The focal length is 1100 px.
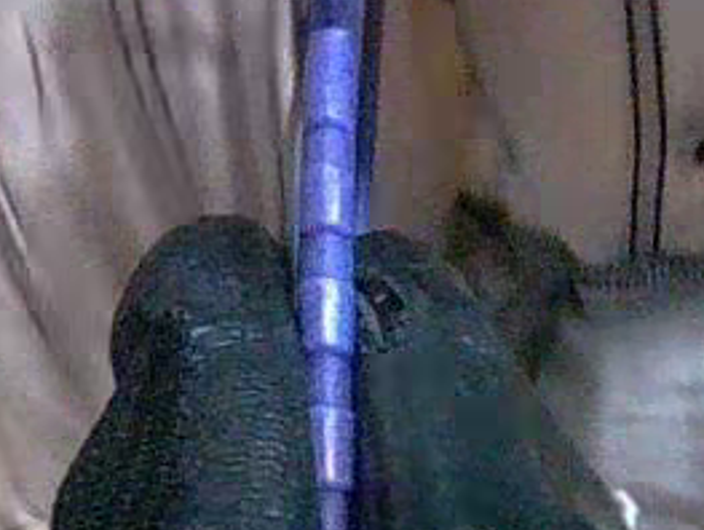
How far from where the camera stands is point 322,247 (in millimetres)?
81

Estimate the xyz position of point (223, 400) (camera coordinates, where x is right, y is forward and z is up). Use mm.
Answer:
(-8, 68, -8)

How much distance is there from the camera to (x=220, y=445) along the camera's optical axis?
0.213 ft

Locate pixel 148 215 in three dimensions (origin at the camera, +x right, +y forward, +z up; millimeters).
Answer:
(-24, 125, 6)

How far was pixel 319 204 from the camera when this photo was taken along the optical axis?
0.083m

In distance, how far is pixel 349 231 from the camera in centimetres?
8.4

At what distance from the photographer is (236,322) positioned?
0.243 ft

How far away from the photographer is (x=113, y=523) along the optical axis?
0.208ft

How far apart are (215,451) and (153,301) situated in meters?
0.016

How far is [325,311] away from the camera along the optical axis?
78 millimetres

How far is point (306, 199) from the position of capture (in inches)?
3.29

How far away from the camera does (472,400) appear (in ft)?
0.231

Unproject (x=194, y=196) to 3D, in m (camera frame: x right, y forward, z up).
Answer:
(-0.018, 0.120, 0.008)
